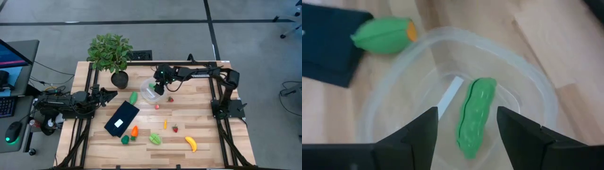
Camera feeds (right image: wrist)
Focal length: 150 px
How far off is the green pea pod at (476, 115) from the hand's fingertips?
5.0 cm.
